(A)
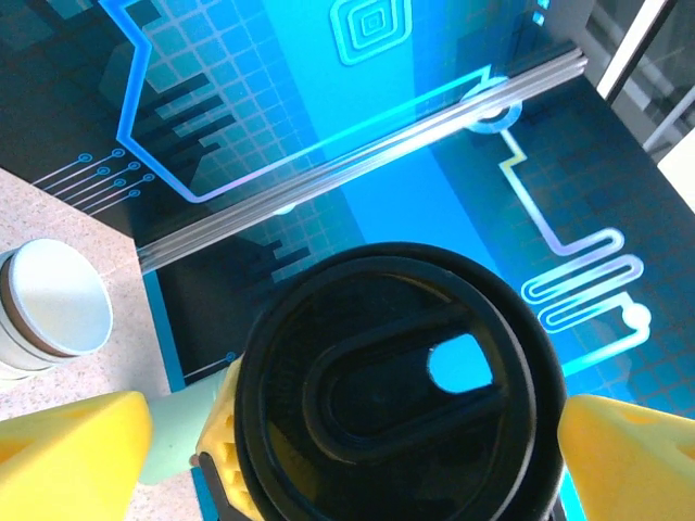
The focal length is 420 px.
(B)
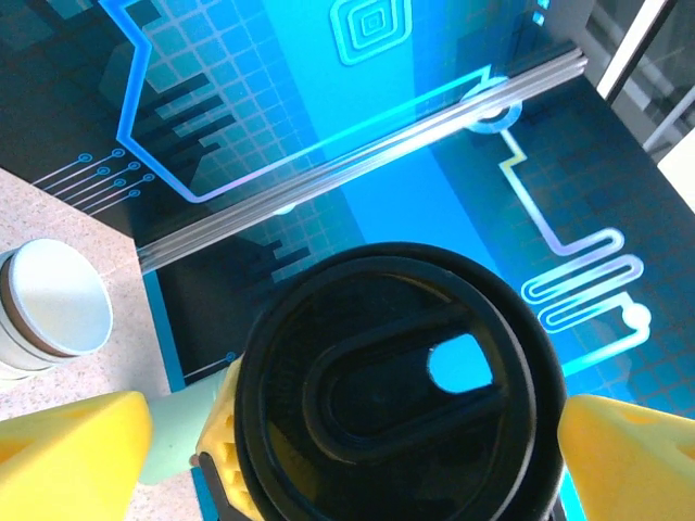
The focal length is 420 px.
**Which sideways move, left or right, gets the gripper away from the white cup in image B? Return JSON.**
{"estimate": "right"}

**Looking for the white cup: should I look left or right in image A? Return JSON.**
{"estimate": "left"}

